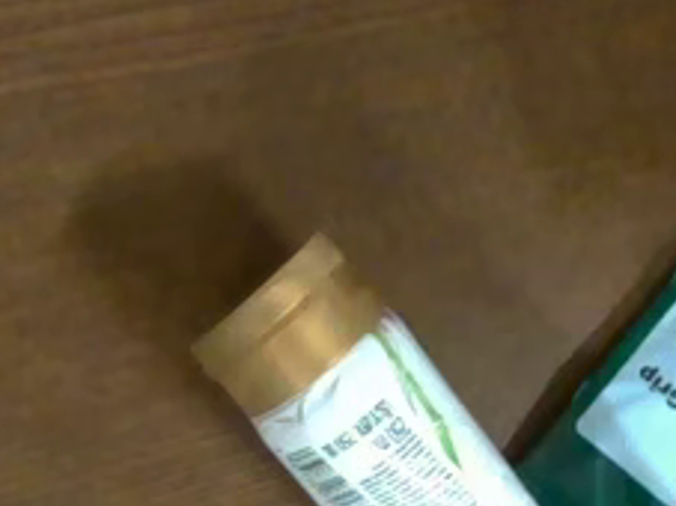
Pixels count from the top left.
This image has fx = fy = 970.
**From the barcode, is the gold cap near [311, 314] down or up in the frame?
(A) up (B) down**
A

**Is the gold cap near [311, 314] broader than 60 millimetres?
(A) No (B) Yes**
A

